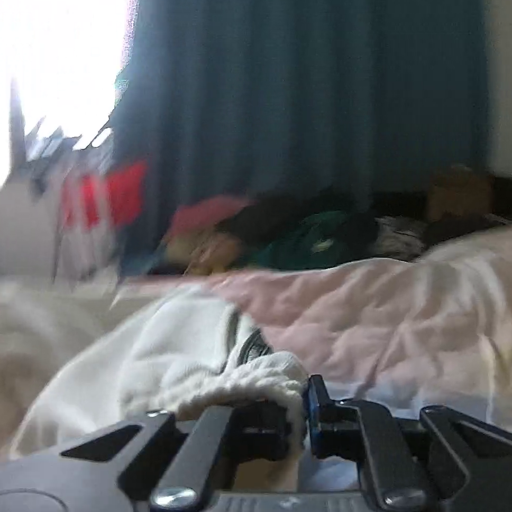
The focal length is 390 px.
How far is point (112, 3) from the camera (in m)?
1.406
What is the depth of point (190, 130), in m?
1.563
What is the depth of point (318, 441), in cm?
9.4
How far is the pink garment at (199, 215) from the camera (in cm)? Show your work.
Physical size: about 34.2 cm
Edges: (170, 224), (251, 200)
Size in pixels = sqrt((251 - 170)^2 + (224 - 200)^2) = 84 px
Depth = focal length * physical size / size in pixels = 390 * 34.2 / 84 = 158.8 cm
